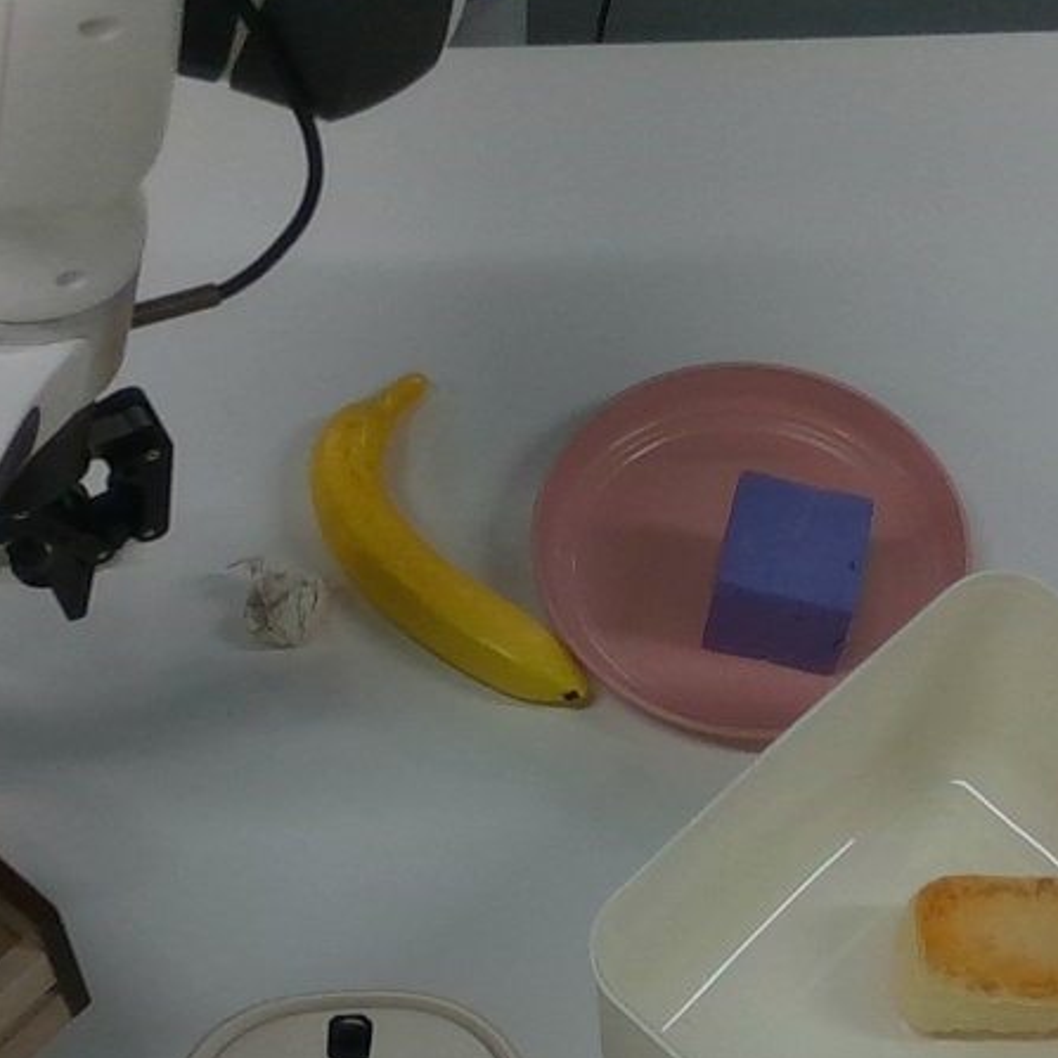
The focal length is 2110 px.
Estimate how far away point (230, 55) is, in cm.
61.7
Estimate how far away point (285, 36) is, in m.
0.61
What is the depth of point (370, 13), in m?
0.60
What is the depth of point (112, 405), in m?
0.74
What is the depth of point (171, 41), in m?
0.54
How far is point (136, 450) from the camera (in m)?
0.73
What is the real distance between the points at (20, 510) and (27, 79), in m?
0.19
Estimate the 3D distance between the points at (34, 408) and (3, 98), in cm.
10.5
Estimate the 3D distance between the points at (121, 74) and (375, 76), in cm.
11.2
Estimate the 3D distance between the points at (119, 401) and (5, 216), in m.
0.18
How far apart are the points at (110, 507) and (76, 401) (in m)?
0.14
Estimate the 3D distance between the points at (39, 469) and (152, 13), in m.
0.18
